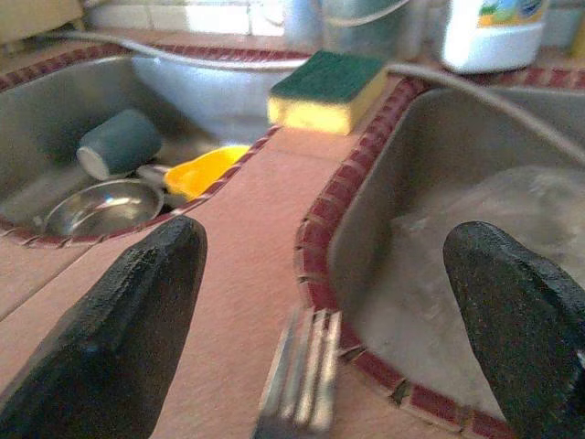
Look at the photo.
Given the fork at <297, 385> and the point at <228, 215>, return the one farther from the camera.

The point at <228, 215>

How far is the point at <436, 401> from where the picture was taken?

12.5 cm

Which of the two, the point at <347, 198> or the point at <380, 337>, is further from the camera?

The point at <380, 337>

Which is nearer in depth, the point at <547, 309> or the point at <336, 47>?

The point at <547, 309>

